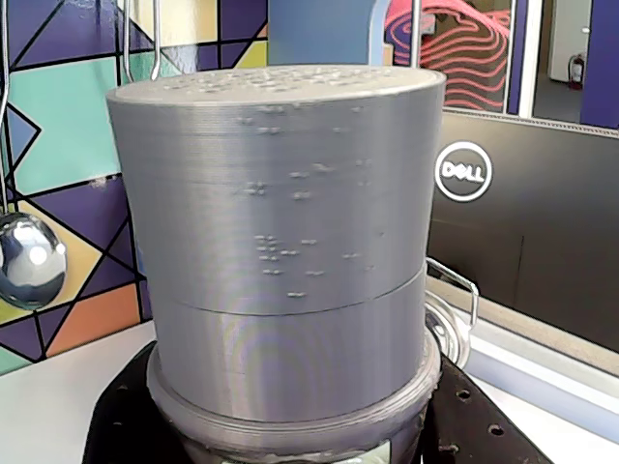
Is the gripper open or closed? closed around an object
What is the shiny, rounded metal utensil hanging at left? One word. ladle
What's the camera's distance to the silver ladle at [29, 259]? 22.7 centimeters.
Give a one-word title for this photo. Cylinder
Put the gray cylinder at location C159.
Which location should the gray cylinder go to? location C159
Assess if the dark monitor at [522, 222] is at a larger distance from the camera than the surface at [135, 344]. Yep.
Check if the surface at [596, 206] is closer to camera than the surface at [68, 141]. Nope.
